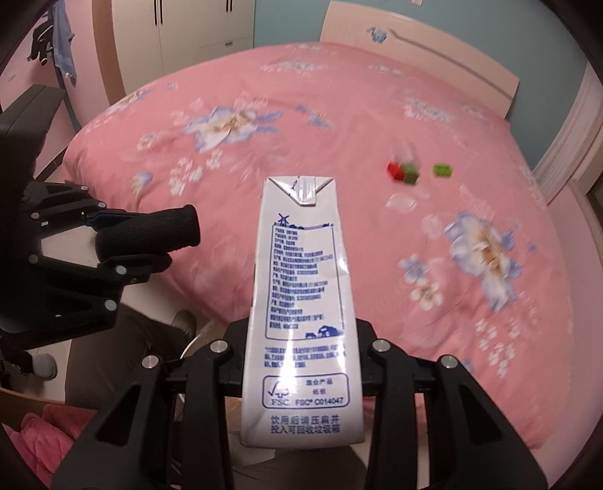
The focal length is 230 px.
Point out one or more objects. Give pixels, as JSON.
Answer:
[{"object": "pale headboard", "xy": [414, 49]}]

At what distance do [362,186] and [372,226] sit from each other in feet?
0.291

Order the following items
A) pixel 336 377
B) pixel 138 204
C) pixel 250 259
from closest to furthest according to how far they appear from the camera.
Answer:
pixel 336 377 < pixel 250 259 < pixel 138 204

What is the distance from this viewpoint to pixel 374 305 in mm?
260

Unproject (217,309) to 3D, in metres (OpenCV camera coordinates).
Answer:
(-0.118, 0.090, 0.311)

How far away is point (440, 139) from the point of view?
55.4 cm

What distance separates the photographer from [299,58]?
0.954m

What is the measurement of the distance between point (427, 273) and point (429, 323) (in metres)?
0.072

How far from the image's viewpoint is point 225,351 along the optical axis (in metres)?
0.071

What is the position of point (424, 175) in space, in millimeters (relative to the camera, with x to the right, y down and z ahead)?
(268, -153, 426)

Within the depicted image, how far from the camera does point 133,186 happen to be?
33.4 centimetres

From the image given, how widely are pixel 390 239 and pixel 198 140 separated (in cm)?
41.1

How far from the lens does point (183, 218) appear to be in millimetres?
142

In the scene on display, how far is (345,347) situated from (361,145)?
1.557ft

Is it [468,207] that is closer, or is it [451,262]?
[451,262]

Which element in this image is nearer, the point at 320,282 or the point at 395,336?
the point at 320,282

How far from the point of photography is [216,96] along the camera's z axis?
0.547m

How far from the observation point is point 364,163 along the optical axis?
1.369 feet
